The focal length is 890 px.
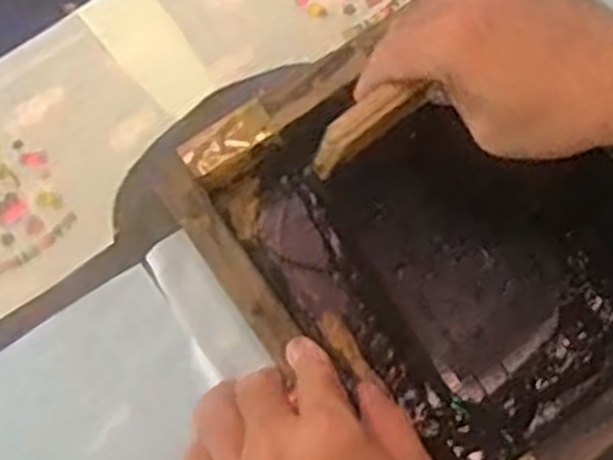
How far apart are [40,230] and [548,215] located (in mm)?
320

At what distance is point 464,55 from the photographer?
1.334 feet

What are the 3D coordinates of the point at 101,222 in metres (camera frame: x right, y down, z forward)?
(-0.125, -0.004, 0.583)

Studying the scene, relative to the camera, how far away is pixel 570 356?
516 mm

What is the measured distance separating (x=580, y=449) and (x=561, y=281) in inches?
4.42

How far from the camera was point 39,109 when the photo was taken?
61.5 centimetres

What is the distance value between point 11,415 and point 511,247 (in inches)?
12.34

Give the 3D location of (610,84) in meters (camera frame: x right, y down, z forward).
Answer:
(0.137, -0.065, 0.384)

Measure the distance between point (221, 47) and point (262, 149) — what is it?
0.328 ft

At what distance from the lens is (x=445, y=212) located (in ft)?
1.83

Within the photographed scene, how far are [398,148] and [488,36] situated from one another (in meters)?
0.18

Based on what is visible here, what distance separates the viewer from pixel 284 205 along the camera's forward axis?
1.870 ft

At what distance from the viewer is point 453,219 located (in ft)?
1.82

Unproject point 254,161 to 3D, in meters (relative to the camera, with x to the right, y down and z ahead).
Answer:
(-0.029, -0.041, 0.550)

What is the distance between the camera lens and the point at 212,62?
607 mm

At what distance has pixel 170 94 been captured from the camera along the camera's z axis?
603mm

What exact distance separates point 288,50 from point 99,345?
0.22m

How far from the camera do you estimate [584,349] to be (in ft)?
1.69
